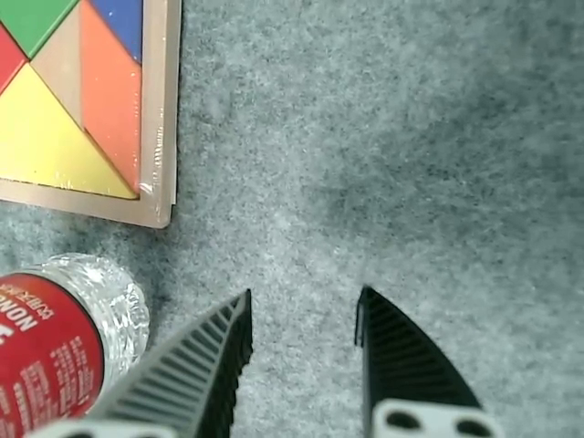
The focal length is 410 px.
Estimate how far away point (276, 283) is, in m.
0.163
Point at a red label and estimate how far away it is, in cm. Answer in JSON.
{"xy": [51, 351], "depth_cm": 12.6}
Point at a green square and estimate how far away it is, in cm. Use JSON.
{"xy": [31, 20], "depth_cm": 15.2}
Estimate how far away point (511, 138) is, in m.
0.133
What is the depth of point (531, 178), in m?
0.134
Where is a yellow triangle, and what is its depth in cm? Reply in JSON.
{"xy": [46, 151], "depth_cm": 16.4}
